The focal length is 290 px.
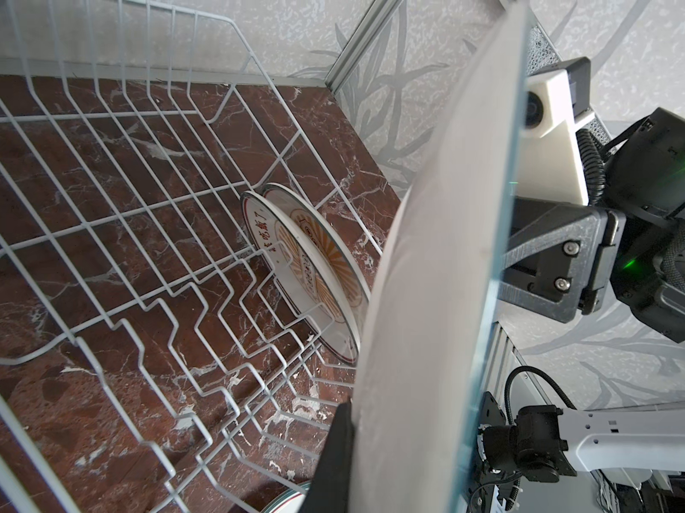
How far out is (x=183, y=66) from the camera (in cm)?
47.8

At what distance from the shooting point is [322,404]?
37.2 cm

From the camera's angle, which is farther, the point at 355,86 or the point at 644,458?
the point at 355,86

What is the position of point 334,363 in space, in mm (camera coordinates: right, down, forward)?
(-10, 139, 405)

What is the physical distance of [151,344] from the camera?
298mm

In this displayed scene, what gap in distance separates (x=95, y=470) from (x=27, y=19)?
16.53 inches

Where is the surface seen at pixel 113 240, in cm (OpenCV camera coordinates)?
(-23.1, -1.5, 31.6)

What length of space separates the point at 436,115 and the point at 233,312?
1.899 feet

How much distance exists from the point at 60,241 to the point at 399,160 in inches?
25.30

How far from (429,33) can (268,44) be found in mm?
331

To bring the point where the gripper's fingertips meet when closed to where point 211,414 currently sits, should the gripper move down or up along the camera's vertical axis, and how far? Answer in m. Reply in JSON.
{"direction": "down", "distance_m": 0.097}

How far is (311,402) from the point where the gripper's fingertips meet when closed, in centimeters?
29.9

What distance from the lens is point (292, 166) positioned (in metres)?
0.516

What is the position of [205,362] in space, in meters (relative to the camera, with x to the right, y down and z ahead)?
(-0.142, 0.104, 0.318)

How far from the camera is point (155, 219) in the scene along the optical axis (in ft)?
1.134

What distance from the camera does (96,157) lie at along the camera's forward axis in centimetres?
34.0

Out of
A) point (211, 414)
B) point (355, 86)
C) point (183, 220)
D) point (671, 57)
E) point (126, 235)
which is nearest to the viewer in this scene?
point (211, 414)

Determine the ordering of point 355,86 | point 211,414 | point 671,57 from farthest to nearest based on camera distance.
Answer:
point 355,86 > point 671,57 > point 211,414

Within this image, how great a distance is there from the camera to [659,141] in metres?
0.158

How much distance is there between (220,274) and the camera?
0.363m

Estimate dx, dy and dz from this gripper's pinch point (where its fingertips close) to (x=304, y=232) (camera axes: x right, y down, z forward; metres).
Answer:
(-0.040, -0.070, 0.161)

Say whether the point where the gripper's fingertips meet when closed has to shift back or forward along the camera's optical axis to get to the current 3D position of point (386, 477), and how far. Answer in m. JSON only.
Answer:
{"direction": "back", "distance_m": 0.036}

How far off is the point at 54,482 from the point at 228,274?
20.6 cm

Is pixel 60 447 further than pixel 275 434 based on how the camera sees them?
No

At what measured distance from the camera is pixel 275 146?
20.08 inches

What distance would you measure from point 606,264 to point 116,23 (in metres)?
0.557

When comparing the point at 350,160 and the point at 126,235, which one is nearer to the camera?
the point at 126,235
